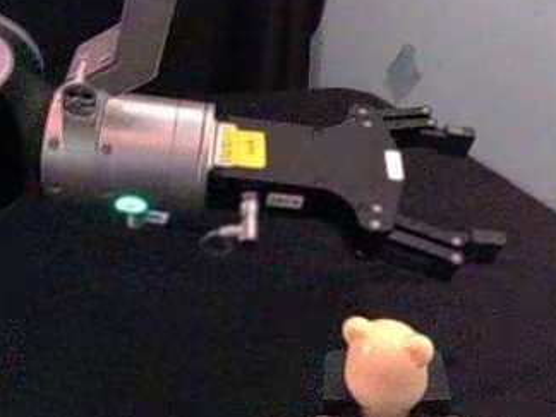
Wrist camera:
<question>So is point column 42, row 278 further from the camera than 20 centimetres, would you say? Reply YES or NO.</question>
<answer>YES</answer>
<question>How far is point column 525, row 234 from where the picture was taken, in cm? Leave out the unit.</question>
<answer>55.7</answer>
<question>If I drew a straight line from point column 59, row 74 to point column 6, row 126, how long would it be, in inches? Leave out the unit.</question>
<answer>26.9</answer>
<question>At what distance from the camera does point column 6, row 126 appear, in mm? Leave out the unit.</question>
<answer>305</answer>
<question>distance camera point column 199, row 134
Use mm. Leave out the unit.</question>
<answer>323</answer>
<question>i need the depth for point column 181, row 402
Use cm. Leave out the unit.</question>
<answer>37.9</answer>
